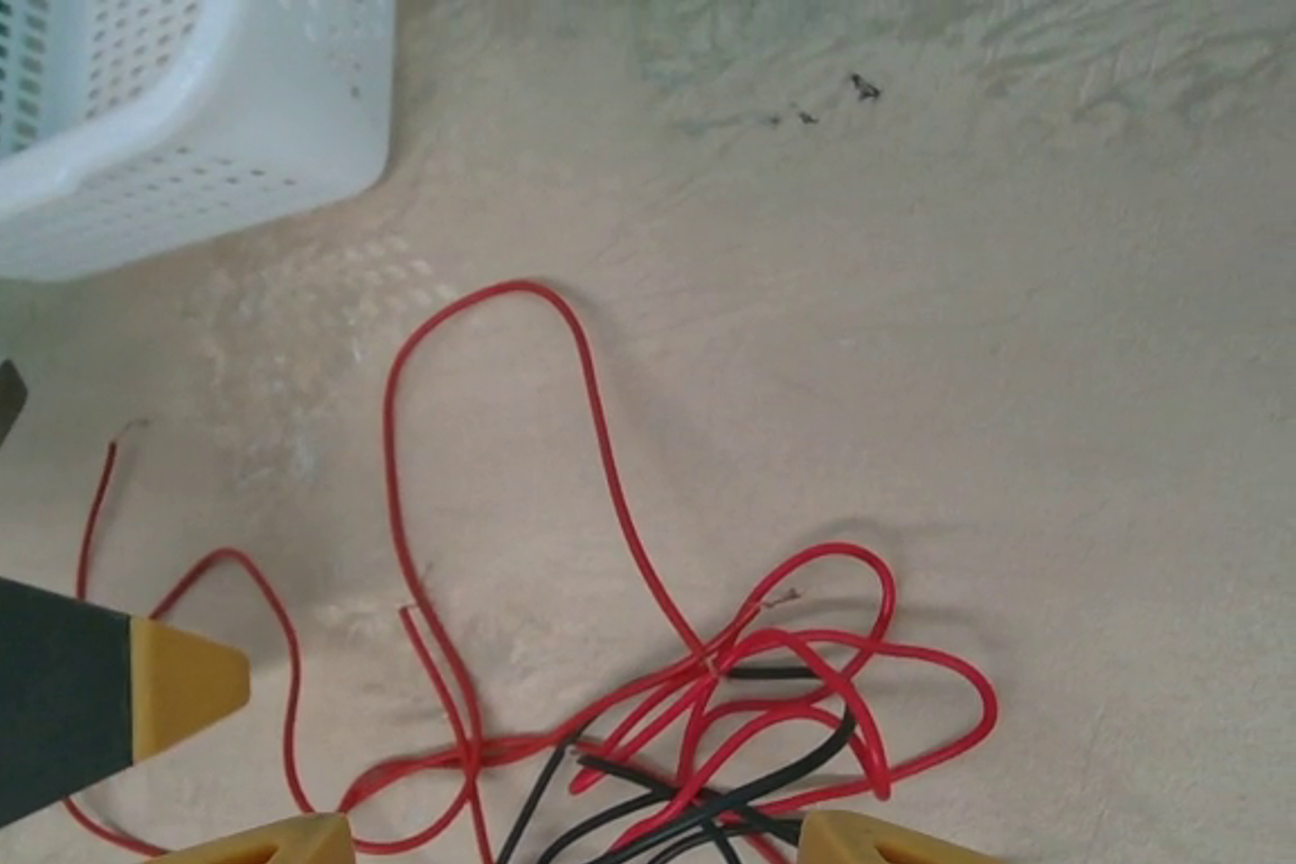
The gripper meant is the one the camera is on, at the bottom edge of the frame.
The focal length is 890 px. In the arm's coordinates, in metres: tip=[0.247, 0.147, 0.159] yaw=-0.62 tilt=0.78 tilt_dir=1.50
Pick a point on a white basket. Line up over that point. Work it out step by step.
White basket: pixel (127, 113)
Going straight down, the gripper lands at: (839, 762)
Gap right in the image ≈ -0.145 m
Gap up in the image ≈ 0.158 m
Image right, in the arm's axes = (cos(yaw), sin(yaw)) = (cos(-0.62), sin(-0.62)) = (0.814, -0.581)
Image up, in the arm's axes = (-sin(yaw), cos(yaw)) = (0.581, 0.814)
Move = gap right × image right + gap up × image up = -0.145 × (0.814, -0.581) + 0.158 × (0.581, 0.814) = (-0.026, 0.213) m
New position = tip + move = (0.247, 0.147) + (-0.026, 0.213) = (0.221, 0.360) m
Distance to move = √((-0.026)² + 0.213²) = 0.215 m
Lined up to begin with (within 0.02 m)? 0.215 ≥ 0.02, so no
